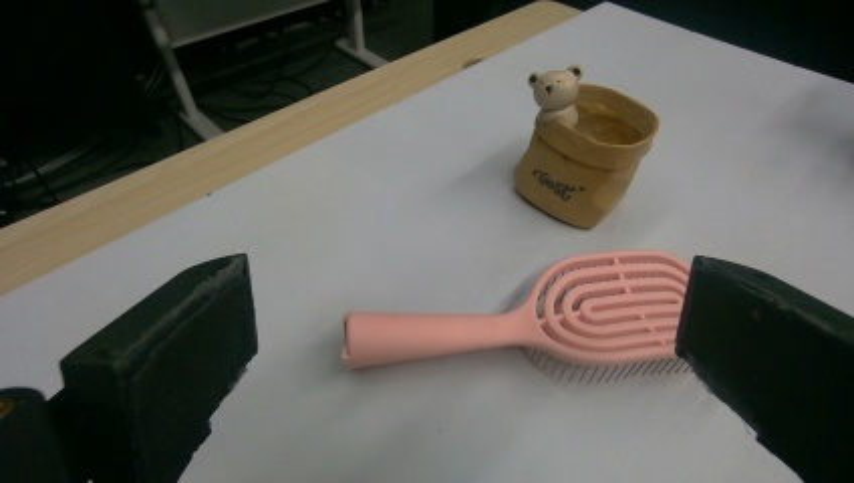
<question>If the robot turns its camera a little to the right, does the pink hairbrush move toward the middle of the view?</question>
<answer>yes</answer>
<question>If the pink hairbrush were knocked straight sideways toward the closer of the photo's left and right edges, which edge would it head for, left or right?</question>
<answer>right</answer>
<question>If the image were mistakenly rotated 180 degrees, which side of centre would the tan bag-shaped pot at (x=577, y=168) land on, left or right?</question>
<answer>left</answer>
